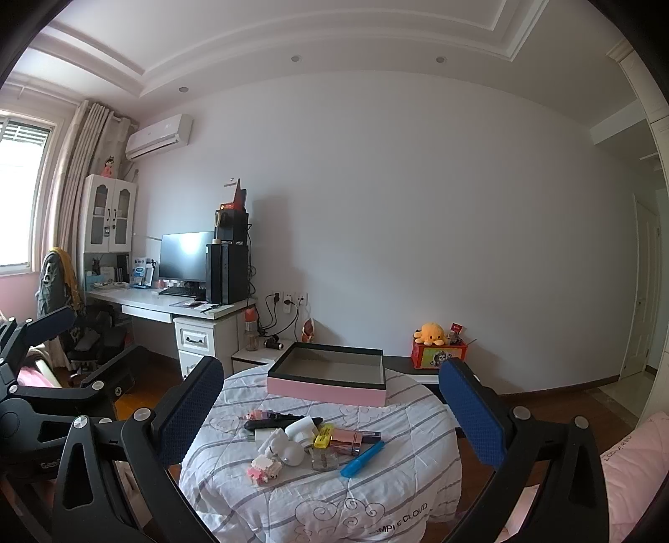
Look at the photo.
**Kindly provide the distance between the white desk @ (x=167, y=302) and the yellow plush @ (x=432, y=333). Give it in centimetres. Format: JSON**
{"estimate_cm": 166.8}

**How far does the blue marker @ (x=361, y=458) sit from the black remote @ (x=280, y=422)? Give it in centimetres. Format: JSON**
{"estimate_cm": 16.5}

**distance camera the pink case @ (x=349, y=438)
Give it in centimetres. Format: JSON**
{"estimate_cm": 37.9}

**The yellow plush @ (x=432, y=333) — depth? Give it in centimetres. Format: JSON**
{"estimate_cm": 142.5}

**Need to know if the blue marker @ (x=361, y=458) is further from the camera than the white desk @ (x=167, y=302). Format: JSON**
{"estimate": false}

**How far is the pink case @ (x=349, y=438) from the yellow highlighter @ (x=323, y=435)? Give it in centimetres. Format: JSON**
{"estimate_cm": 4.9}

